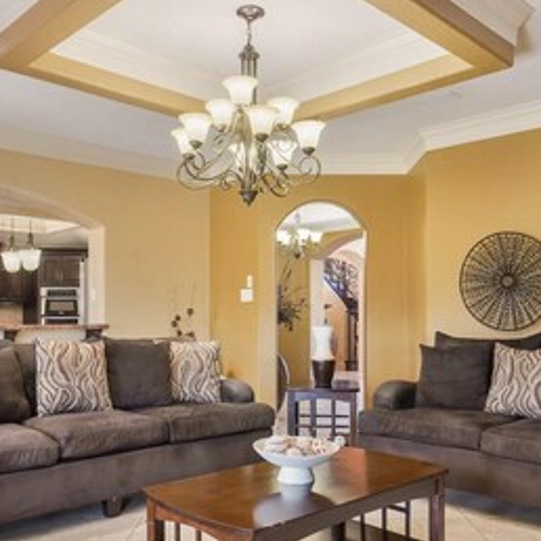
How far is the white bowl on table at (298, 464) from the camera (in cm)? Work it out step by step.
Opposite edges: (253, 443), (343, 447)
Physical span ≈ 36.0 cm
Span in pixels = √((343 − 253)² + (447 − 443)²) = 90 px
Focal length ≈ 610 px
Distance from the camera = focal length × physical span / span in pixels = 610 × 36.0 / 90 = 244.0 cm
